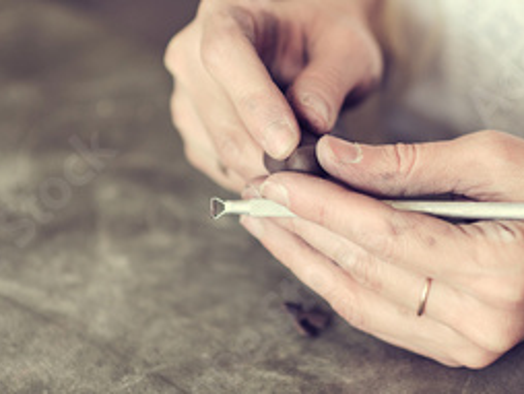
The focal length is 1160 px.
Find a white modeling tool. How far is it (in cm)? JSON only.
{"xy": [426, 207], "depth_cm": 48.4}
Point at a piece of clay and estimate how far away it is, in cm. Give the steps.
Location: (300, 157)
Endpoints: (267, 170), (316, 151)
Size in pixels = sqrt((316 - 267)^2 + (170 - 151)^2) = 53 px
Real size: about 2.3 cm
Depth = focal length * real size / size in pixels = 1160 * 2.3 / 53 = 50.3 cm
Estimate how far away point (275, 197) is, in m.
0.494
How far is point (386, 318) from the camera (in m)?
0.522
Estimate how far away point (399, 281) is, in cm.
50.4
